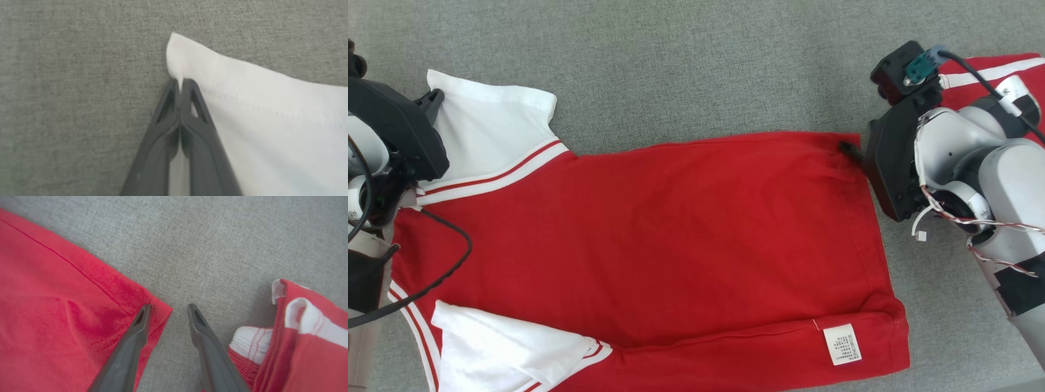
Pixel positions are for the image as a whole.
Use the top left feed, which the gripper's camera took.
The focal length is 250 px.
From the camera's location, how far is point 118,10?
10.8 cm

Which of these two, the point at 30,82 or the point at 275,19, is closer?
the point at 30,82

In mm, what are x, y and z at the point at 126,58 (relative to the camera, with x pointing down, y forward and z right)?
(-17, 104, -21)

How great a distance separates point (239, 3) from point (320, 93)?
5.9 cm

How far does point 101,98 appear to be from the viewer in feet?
0.326

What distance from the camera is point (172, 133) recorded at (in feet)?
0.260

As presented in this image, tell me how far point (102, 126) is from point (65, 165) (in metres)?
0.019

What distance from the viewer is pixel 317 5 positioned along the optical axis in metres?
0.126

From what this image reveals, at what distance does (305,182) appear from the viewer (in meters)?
0.104

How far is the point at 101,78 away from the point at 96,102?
1.0 cm

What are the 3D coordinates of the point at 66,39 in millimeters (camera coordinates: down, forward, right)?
(-25, 102, -46)

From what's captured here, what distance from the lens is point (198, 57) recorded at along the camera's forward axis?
4.35 inches

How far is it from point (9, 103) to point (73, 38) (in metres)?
0.035

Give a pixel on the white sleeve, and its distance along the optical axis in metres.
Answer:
(308, 148), 0.108 metres

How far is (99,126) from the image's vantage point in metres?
0.098

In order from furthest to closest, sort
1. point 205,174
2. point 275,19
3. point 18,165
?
point 275,19
point 18,165
point 205,174

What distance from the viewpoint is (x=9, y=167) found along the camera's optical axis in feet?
0.296

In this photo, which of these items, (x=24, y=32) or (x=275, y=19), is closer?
(x=24, y=32)
